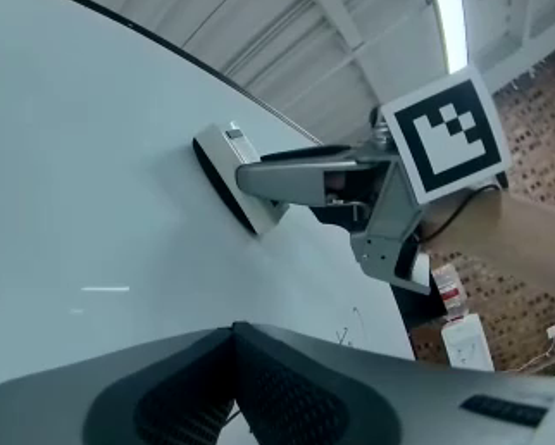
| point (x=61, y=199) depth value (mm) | 107 |
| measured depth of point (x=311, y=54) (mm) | 1531 |
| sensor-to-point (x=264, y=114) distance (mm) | 422 |
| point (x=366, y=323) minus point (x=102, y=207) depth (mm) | 234 |
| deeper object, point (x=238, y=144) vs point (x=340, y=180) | point (x=238, y=144) |
